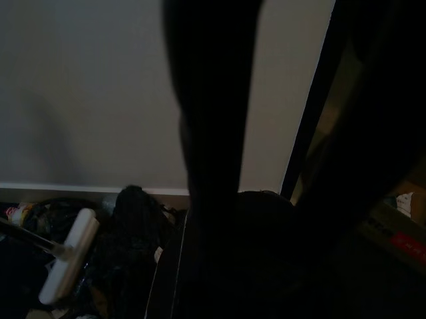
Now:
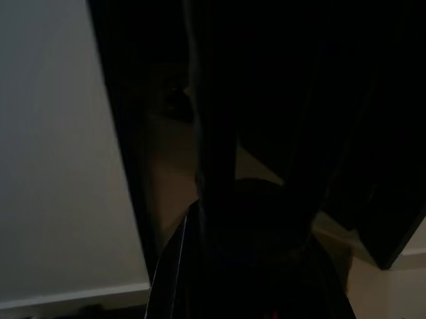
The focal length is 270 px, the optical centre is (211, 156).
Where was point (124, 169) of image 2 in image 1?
[317, 57]
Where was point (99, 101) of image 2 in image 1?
out of view
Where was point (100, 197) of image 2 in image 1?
[271, 93]
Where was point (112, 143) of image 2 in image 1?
[319, 17]
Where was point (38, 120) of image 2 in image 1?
out of view
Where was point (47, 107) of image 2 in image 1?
out of view
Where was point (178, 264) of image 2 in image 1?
on the gripper
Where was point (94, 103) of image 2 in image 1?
out of view
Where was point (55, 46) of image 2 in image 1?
out of view
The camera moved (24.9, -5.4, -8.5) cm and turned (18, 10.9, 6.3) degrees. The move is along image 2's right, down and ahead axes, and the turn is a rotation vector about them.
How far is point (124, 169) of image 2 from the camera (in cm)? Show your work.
In image 1: (317, 57)
Lens distortion: small
With the camera's turn undone = (317, 57) rotated by (-18, -10.9, -6.3) degrees = (251, 141)
Shift in x = 251 − 124 = 127 px
Pixels from centre = 251 − 211 = 40 px
Depth = (focal length × move right − pixels from centre × move ahead) / shift = (270 × 24.9 − 40 × (-8.5)) / 127 = (6723 − (-340)) / 127 = 7063 / 127 = 55.6 cm
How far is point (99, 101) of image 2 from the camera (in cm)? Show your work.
In image 1: out of view, so can't triangulate
Depth by eye ≈ 47.2 cm
